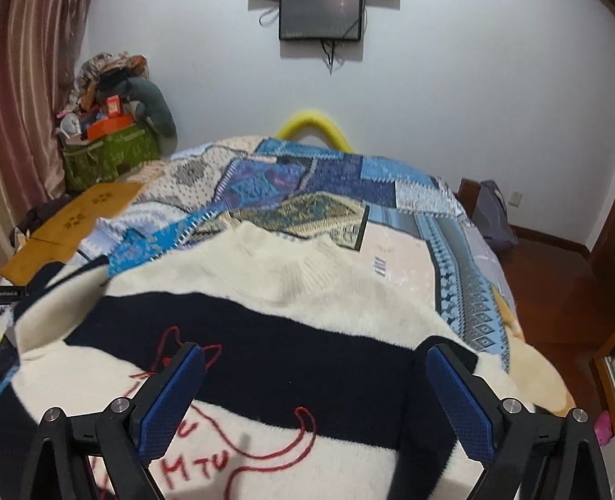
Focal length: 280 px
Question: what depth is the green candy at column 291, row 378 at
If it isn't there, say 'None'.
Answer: None

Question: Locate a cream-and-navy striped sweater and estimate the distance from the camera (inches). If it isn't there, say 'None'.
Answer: column 304, row 360, 8.4 in

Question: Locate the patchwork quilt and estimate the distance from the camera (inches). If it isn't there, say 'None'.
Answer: column 287, row 185, 24.6 in

